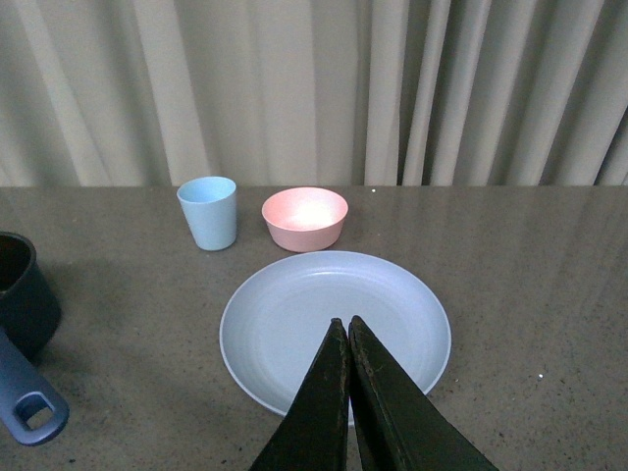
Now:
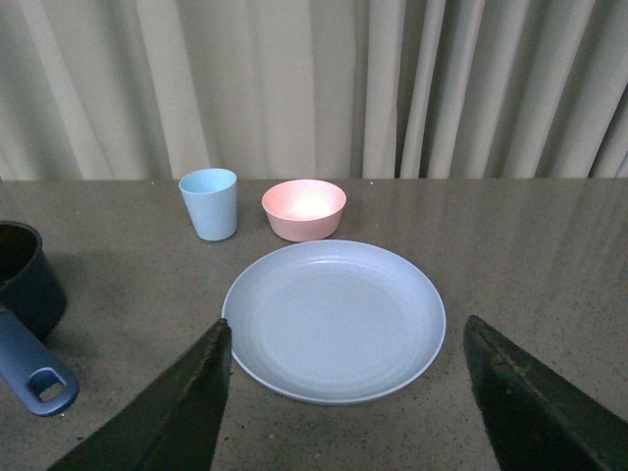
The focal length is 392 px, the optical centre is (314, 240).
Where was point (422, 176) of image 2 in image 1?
[425, 183]
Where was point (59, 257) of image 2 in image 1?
[55, 267]
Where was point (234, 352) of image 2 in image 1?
[231, 370]
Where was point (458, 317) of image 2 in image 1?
[463, 332]
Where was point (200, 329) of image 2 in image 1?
[198, 343]
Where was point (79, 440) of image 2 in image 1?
[71, 463]
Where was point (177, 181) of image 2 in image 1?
[175, 188]
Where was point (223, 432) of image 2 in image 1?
[220, 454]
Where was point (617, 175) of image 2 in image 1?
[624, 182]
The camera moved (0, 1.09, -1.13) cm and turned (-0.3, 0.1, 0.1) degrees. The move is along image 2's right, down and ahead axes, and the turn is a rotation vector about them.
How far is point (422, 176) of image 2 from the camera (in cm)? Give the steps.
Match in image 1: (425, 183)
Lens distortion: small
Without the rotation = (425, 183) rotated by (0.3, -0.1, -0.1) degrees = (424, 181)
Parallax in y = 181 − 176 = 5 px, too small to triangulate
Depth ≈ 74.0 cm
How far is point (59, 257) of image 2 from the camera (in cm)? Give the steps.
Match in image 1: (55, 267)
Lens distortion: small
Without the rotation = (55, 267) rotated by (0.3, -0.1, -0.1) degrees = (54, 265)
Parallax in y = 265 − 257 = 8 px, too small to triangulate
Depth ≈ 53.2 cm
